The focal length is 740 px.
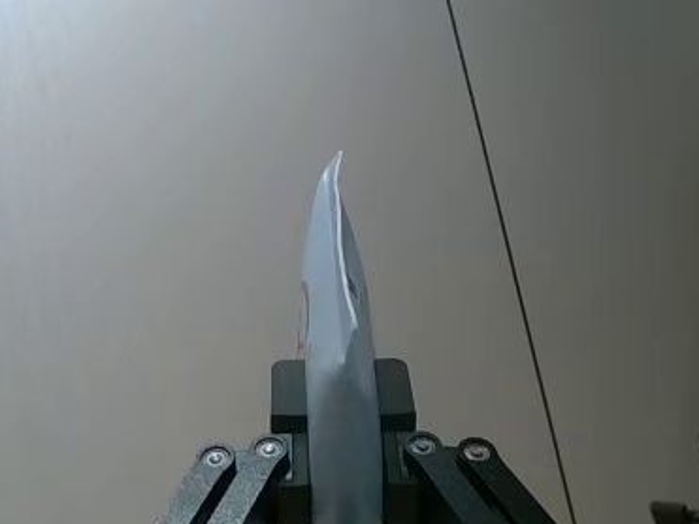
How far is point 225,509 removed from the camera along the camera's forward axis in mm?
144

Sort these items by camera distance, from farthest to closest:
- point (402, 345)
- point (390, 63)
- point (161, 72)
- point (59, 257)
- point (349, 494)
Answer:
point (390, 63), point (402, 345), point (161, 72), point (59, 257), point (349, 494)

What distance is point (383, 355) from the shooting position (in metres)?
0.555

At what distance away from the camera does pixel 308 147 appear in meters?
0.548

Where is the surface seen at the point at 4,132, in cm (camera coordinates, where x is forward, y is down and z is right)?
(42.7, -7.7, -20.4)

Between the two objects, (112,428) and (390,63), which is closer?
(112,428)

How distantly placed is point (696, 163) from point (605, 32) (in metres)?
0.180

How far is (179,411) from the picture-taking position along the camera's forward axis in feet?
1.507

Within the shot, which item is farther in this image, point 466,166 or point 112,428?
point 466,166

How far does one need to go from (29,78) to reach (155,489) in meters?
0.261

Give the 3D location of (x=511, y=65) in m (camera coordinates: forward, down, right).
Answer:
(0.687, -0.182, 0.149)

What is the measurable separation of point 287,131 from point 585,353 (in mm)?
342

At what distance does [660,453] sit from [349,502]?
2.125ft

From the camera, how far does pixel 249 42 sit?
1.758ft

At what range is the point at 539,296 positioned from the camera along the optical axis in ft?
2.159

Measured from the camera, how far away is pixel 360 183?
0.569 m

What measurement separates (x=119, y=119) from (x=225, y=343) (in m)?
0.160

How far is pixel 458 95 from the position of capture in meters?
0.643

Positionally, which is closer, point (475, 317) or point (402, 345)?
point (402, 345)

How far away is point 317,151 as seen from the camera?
0.553m

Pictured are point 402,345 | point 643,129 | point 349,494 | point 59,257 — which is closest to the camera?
point 349,494

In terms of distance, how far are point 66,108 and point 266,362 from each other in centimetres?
20.8

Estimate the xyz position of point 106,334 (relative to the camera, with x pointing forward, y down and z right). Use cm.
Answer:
(44.1, 4.4, -14.7)
